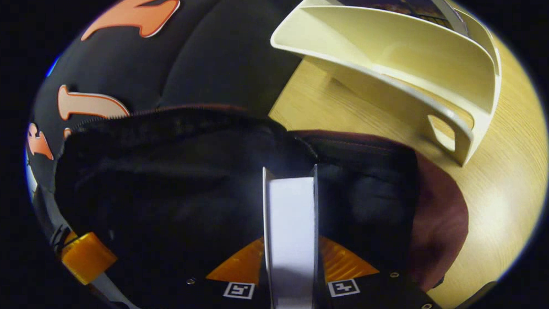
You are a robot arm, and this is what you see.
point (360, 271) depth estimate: 7.1 cm
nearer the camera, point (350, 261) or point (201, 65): point (350, 261)
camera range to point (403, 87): 8.1 cm
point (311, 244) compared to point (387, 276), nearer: point (387, 276)
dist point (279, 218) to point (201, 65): 37.9 cm
